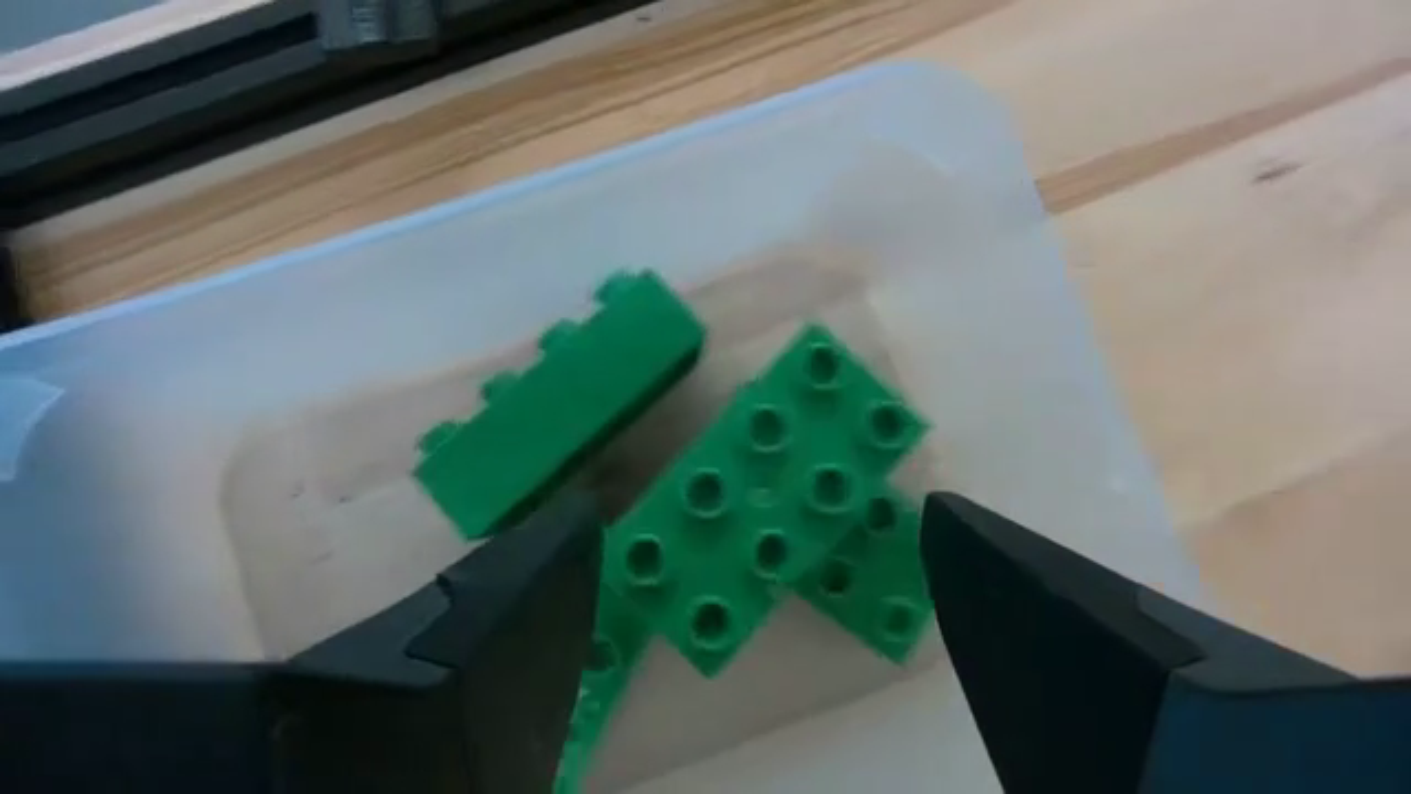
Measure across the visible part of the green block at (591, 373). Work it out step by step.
Real size ≈ 6.4 cm
Endpoints: (438, 506), (679, 299)
Size in pixels = √((679 − 438)² + (506 − 299)²) = 318 px
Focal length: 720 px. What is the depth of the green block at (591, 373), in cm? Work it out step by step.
Distance = focal length × real size ÷ size in pixels = 720 × 6.4 ÷ 318 = 14.5 cm
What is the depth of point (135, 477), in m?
0.161
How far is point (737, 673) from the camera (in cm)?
17.1
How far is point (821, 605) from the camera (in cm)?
15.6
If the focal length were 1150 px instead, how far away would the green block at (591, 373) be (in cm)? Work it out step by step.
Distance = focal length × real size ÷ size in pixels = 1150 × 6.4 ÷ 318 = 23.1 cm
